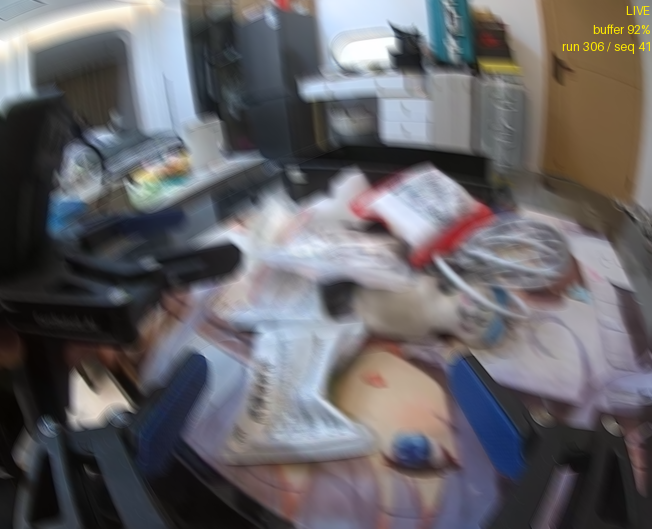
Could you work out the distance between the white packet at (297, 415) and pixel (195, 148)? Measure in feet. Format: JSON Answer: {"estimate_ft": 4.0}
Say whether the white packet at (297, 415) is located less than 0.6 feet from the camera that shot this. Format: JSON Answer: {"estimate": true}
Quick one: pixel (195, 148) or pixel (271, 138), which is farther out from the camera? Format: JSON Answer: {"estimate": "pixel (271, 138)"}
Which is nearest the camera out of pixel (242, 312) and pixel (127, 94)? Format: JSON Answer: {"estimate": "pixel (242, 312)"}
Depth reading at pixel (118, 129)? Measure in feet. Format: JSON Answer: {"estimate_ft": 10.1}
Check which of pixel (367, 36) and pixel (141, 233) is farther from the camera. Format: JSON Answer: {"estimate": "pixel (367, 36)"}
